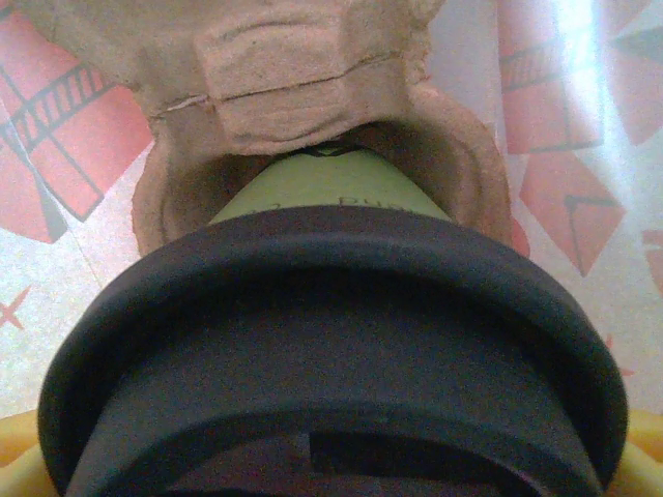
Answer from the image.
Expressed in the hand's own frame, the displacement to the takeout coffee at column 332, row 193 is 1mm left, 49mm up and 6mm forward.
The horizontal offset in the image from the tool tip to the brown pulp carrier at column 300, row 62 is 8mm left.
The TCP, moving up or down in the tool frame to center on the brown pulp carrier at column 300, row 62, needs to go 71mm up.
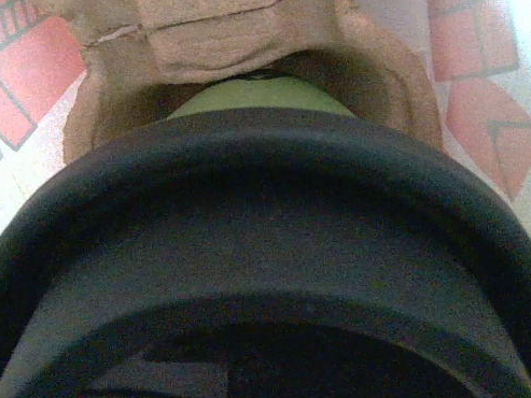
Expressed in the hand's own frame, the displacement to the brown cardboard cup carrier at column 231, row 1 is 8mm left, 65mm up and 34mm forward.
